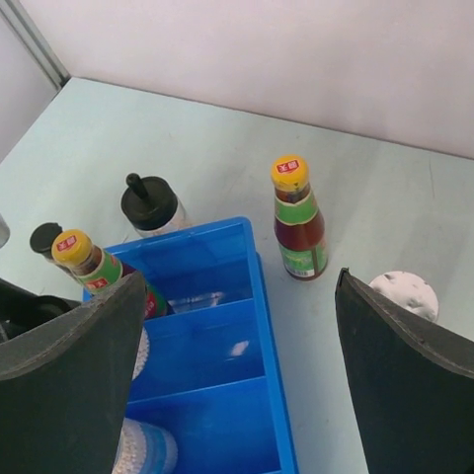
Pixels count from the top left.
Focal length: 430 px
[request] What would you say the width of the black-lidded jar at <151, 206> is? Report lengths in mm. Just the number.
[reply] 60
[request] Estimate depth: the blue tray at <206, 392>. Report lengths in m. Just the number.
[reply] 0.426
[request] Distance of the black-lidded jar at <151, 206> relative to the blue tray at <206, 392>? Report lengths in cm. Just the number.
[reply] 20.9
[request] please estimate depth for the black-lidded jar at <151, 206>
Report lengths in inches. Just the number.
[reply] 19.0
